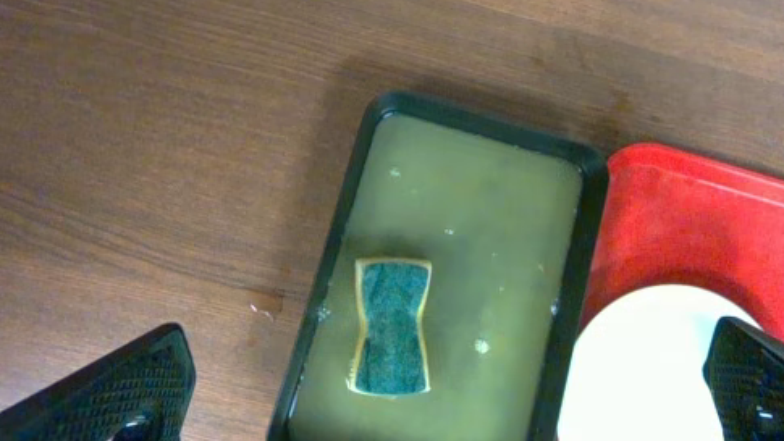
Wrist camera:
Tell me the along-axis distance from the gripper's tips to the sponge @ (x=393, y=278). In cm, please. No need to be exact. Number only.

23

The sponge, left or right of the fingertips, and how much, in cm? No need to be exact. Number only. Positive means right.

-4

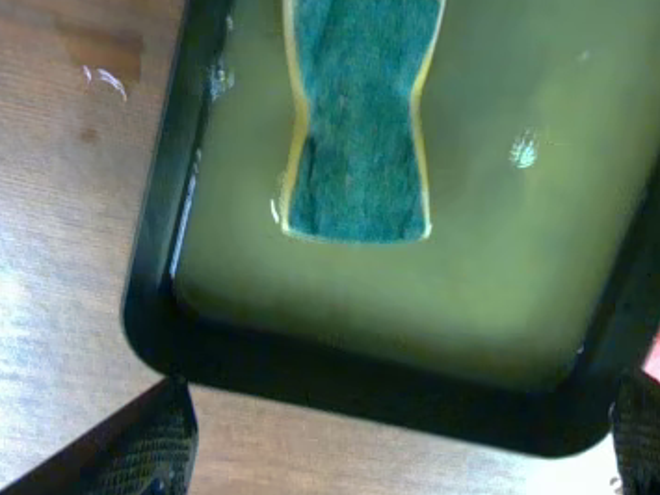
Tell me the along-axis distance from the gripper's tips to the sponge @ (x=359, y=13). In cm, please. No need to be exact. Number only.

13

